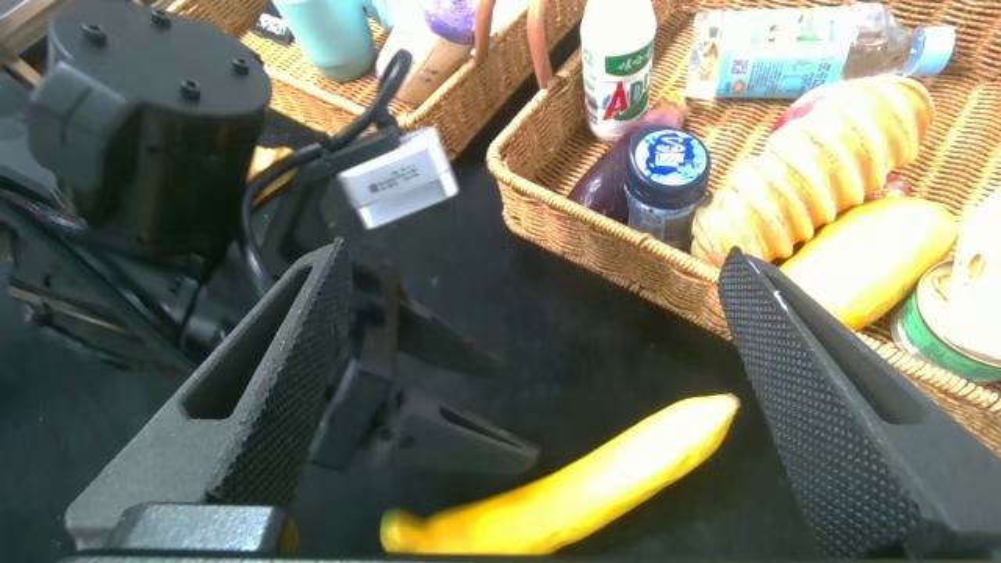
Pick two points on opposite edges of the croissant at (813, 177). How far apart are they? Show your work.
Real size ≈ 6.0 cm
Opposite edges: (777, 132), (841, 211)
Size in the image = √((841 - 777)² + (211 - 132)²) = 102 px
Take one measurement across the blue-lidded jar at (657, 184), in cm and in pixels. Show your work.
Real size ≈ 4.7 cm
Opposite edges: (626, 177), (704, 195)
Size in the image = √((704 - 626)² + (195 - 177)²) = 80 px
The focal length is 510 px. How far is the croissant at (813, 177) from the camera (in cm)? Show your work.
Depth = focal length × real size / size in the image = 510 × 6.0 / 102 = 30.0 cm
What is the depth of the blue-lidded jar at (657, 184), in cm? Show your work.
Depth = focal length × real size / size in the image = 510 × 4.7 / 80 = 30.0 cm
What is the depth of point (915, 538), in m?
0.066
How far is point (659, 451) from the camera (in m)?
0.281
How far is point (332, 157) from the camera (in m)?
0.196
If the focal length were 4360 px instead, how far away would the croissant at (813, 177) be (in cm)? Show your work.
Depth = focal length × real size / size in the image = 4360 × 6.0 / 102 = 256.5 cm
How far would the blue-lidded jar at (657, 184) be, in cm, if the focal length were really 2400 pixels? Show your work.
Depth = focal length × real size / size in the image = 2400 × 4.7 / 80 = 141.0 cm
